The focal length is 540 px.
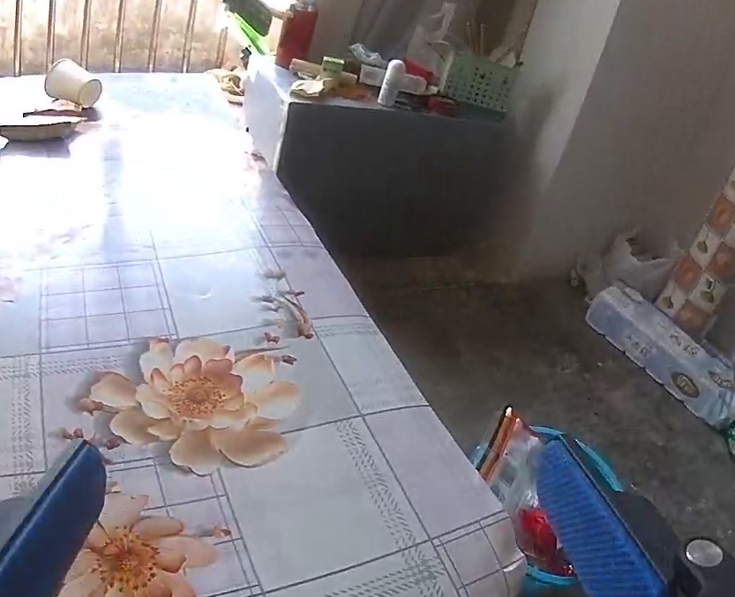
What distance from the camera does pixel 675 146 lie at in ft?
4.64

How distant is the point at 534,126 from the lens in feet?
4.37

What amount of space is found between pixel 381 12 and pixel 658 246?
3.682 feet

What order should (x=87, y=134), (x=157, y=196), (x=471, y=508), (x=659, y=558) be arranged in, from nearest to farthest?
(x=659, y=558)
(x=471, y=508)
(x=157, y=196)
(x=87, y=134)

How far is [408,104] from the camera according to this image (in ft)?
3.81

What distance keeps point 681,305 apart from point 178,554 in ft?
4.87

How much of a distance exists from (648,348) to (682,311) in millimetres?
186

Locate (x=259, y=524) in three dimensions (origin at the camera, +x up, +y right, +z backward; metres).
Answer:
(-0.122, -0.056, -0.270)

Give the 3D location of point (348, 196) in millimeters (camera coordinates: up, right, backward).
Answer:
(232, -41, -1216)

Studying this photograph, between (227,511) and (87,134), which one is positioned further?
(87,134)

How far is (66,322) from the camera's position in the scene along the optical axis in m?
0.34

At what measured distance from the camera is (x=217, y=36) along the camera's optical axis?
2.05 m

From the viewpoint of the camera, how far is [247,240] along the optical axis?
1.556ft

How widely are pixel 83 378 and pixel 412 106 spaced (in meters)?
1.02

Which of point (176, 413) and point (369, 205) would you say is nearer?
point (176, 413)

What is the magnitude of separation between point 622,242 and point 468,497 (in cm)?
141.5

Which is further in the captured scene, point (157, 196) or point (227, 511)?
point (157, 196)

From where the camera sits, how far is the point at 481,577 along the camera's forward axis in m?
0.27

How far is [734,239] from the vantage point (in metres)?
1.18

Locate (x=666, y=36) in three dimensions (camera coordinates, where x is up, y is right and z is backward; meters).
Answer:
(0.666, 0.787, -1.126)

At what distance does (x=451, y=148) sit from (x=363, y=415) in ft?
3.33

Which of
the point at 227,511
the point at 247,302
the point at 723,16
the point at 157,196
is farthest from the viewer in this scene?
the point at 723,16

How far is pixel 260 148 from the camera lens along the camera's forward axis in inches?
46.76
